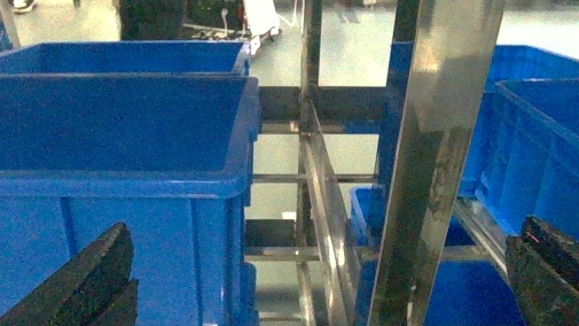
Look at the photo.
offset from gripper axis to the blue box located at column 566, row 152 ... Right: 0.263 m, down: 0.180 m.
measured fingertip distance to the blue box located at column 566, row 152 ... 0.433 m.
